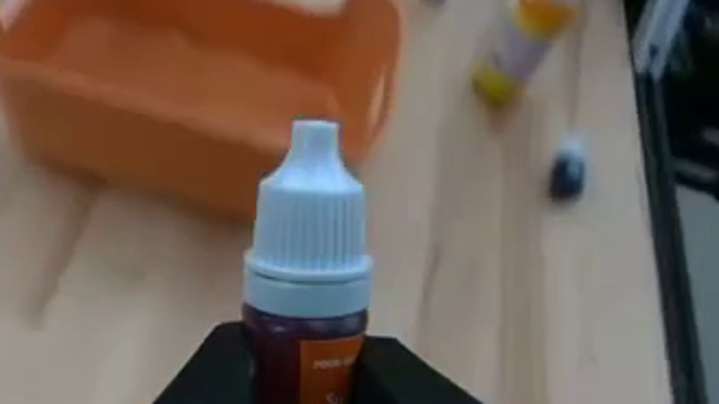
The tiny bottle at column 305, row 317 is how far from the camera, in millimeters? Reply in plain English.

The camera sees the tiny bottle at column 305, row 317 at a depth of 93 mm.

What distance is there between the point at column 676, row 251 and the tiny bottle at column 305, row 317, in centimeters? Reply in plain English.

The straight-line distance between the point at column 676, row 251 and the tiny bottle at column 305, row 317 is 41.5 cm.

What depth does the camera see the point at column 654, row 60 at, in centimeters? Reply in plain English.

Along the camera's viewing axis, the point at column 654, row 60 is 57.0 cm out.

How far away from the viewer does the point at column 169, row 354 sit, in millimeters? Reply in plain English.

Relative to the camera, the point at column 169, row 354 sits at a depth of 322 mm.

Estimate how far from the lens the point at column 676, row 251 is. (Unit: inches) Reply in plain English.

The depth of the point at column 676, row 251 is 18.1 in.

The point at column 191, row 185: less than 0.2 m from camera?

Nope.

